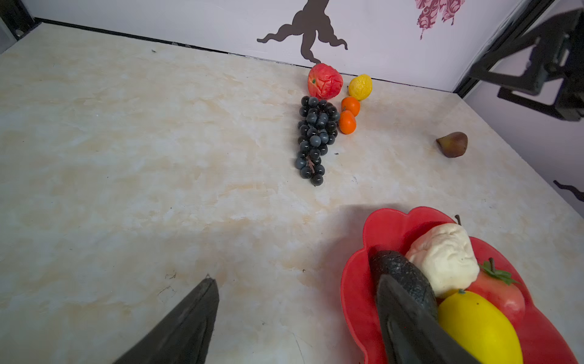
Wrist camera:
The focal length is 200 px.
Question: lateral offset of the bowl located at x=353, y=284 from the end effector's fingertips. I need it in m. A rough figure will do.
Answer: Right: 0.06 m.

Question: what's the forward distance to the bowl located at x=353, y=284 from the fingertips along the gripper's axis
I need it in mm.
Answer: 79 mm.

